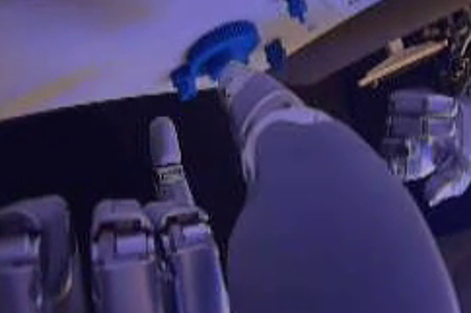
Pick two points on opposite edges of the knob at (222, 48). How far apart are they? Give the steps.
Actual size ~ 7.4 cm
Opposite edges: (173, 81), (255, 28)
Size in pixels = sqrt((255 - 173)**2 + (81 - 28)**2) = 98 px
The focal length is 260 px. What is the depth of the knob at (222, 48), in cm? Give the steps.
Distance = focal length * actual size / size in pixels = 260 * 7.4 / 98 = 19.6 cm
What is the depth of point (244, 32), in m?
0.176
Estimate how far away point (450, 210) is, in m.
2.099
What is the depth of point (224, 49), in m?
0.182
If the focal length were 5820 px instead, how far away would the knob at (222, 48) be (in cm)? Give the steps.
Distance = focal length * actual size / size in pixels = 5820 * 7.4 / 98 = 439.5 cm
